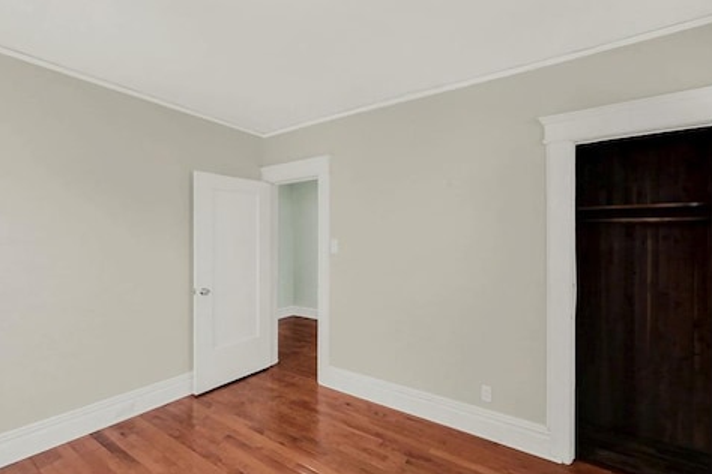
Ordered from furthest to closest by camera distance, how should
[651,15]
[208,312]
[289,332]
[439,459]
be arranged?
[289,332], [208,312], [439,459], [651,15]

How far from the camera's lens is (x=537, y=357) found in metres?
2.04

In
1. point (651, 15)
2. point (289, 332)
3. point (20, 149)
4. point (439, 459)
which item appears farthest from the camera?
point (289, 332)

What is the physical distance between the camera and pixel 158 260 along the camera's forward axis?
122 inches

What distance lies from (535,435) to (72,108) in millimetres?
3865

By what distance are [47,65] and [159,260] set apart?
59.3 inches

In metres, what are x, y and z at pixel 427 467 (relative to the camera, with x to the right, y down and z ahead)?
(0.46, 1.41, 1.99)

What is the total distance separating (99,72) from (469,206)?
2.79m

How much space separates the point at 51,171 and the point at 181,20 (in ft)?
4.84

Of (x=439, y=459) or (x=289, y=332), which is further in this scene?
(x=289, y=332)

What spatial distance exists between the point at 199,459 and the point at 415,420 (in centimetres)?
147

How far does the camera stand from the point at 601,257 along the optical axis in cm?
225

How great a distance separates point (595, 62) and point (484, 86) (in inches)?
26.8

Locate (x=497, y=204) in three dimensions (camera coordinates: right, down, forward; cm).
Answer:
(100, -22, 222)

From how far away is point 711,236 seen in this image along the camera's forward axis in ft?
6.03

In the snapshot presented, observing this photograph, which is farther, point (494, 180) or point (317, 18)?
point (494, 180)

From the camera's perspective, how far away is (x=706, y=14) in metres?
1.53

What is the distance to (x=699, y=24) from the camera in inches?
61.7

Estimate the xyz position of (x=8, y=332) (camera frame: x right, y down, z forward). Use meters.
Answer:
(-2.13, 0.60, 2.39)

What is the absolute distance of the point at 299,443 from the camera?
2.33 meters

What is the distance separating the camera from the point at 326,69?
2.36m

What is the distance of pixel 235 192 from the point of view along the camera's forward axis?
11.5 ft
